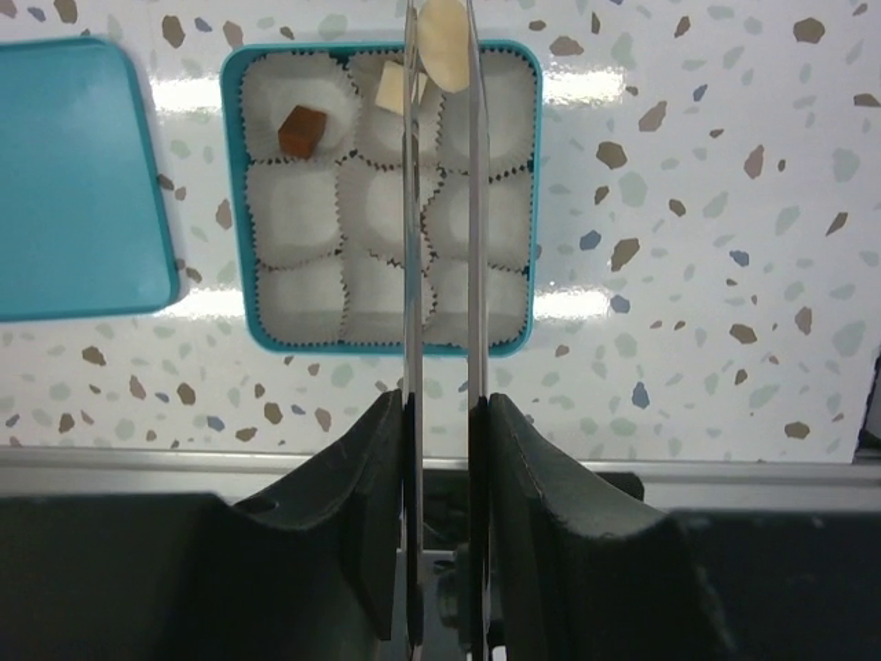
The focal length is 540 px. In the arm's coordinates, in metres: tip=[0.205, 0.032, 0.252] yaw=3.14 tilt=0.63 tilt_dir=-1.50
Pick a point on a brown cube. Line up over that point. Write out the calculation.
Brown cube: pixel (300, 131)
Spot straight below the gripper: (469, 279)
Gap right in the picture ≈ -0.104 m
Gap up in the picture ≈ 0.096 m
Picture right, in the arm's axes = (cos(yaw), sin(yaw)) = (cos(3.14), sin(3.14)) = (-1.000, 0.002)
Picture up, in the arm's axes = (-sin(yaw), cos(yaw)) = (-0.002, -1.000)
Move = gap right × picture right + gap up × picture up = -0.104 × (-1.000, 0.002) + 0.096 × (-0.002, -1.000) = (0.104, -0.096) m
Target = tip + move = (0.205, 0.032) + (0.104, -0.096) = (0.309, -0.064) m
Length of the move = √(0.104² + (-0.096)²) = 0.142 m
Already lined up (within 0.02 m)? 0.142 ≥ 0.02, so no
